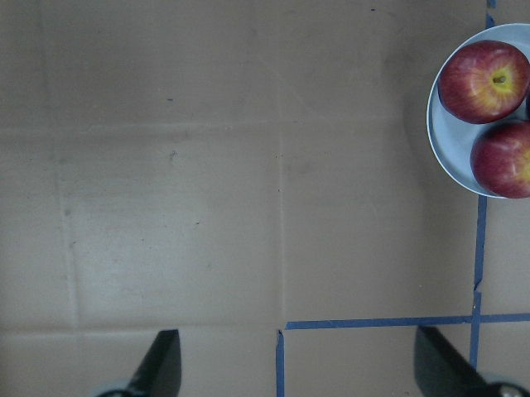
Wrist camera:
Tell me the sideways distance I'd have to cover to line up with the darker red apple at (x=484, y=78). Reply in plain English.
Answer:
Taken left-right from the claw, the darker red apple at (x=484, y=78) is located 0.185 meters to the right.
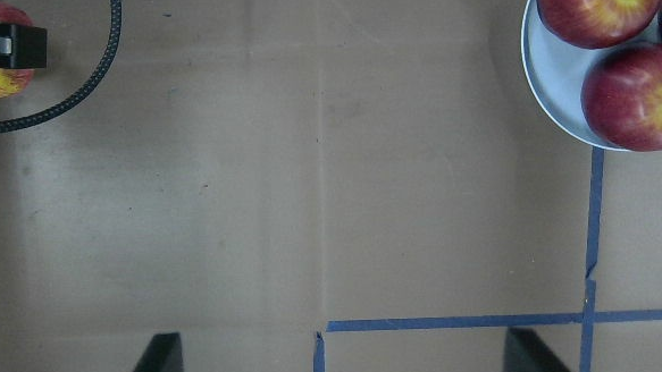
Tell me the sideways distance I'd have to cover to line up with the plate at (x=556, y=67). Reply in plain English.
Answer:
Taken left-right from the claw, the plate at (x=556, y=67) is located 0.189 meters to the right.
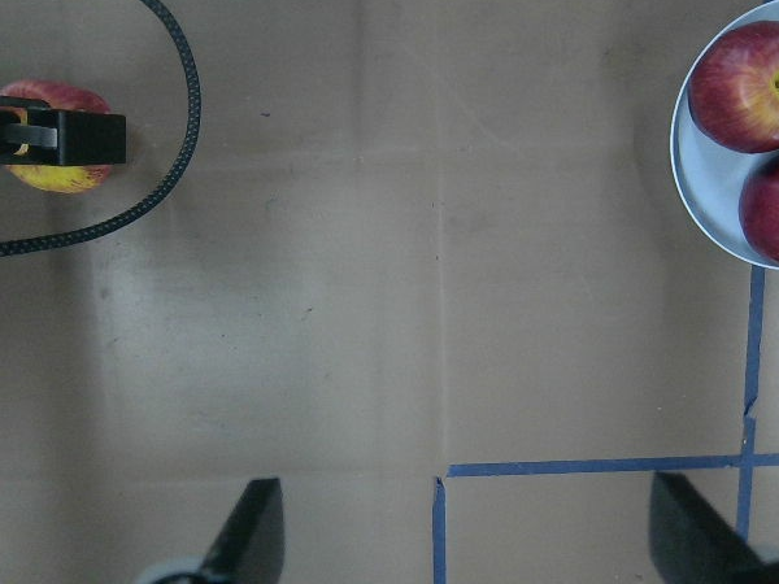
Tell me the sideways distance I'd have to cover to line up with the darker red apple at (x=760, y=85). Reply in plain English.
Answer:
Taken left-right from the claw, the darker red apple at (x=760, y=85) is located 0.184 meters to the right.
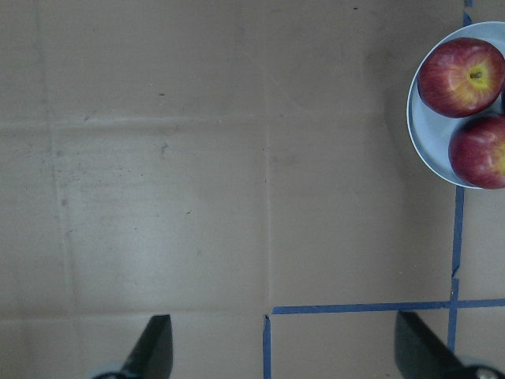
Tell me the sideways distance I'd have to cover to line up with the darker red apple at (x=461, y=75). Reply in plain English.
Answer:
Taken left-right from the claw, the darker red apple at (x=461, y=75) is located 0.185 meters to the right.
